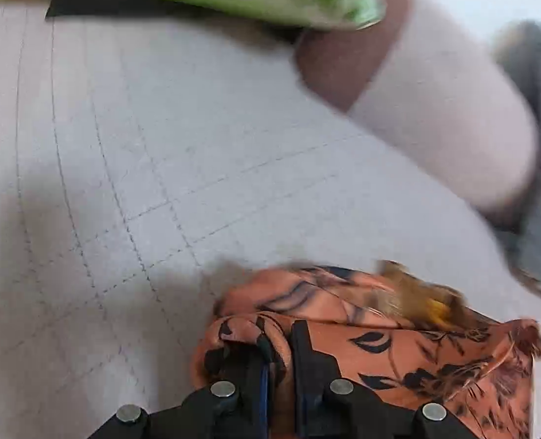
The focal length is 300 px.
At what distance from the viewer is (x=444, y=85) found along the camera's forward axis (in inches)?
14.52

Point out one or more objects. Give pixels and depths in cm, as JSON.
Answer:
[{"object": "pink bolster", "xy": [448, 121], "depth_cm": 40.1}, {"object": "pale checked bedsheet", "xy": [30, 190], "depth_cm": 15.7}]

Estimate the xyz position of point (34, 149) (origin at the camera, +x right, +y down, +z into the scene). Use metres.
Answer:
(-0.175, -0.058, 0.170)

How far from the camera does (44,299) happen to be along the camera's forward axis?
0.135 m

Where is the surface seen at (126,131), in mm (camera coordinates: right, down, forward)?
(-114, -72, 214)

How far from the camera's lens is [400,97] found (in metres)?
0.388

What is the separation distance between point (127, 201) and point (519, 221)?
64.2 cm

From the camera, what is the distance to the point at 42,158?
0.559 feet

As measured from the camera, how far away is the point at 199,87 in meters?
0.271

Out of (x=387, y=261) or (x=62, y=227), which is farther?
(x=387, y=261)

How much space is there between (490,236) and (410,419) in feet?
1.829

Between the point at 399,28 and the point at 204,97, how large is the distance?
291 mm

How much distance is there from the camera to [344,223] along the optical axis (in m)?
0.277

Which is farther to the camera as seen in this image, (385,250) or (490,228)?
(490,228)

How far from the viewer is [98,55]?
0.231 meters

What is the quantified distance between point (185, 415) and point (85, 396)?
0.369ft

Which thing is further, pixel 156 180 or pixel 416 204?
pixel 416 204

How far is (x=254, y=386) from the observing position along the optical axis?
0.077 metres
